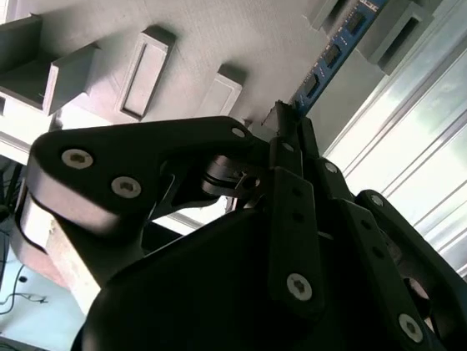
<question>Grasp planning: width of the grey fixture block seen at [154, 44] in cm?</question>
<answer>Roughly 1.8 centimeters</answer>
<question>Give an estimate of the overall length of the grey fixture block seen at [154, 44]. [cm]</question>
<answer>Roughly 5.8 centimeters</answer>
